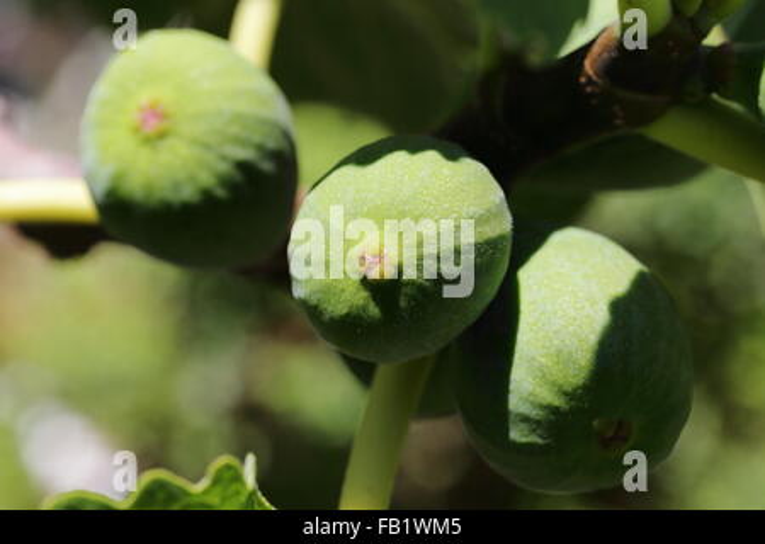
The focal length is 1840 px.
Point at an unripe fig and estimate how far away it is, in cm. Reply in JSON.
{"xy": [575, 368], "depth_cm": 31.3}
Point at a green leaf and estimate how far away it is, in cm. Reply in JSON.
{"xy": [179, 492], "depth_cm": 32.7}
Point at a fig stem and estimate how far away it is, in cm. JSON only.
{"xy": [383, 434], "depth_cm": 34.1}
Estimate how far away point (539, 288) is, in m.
0.32
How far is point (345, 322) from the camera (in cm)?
30.0
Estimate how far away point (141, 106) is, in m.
0.35
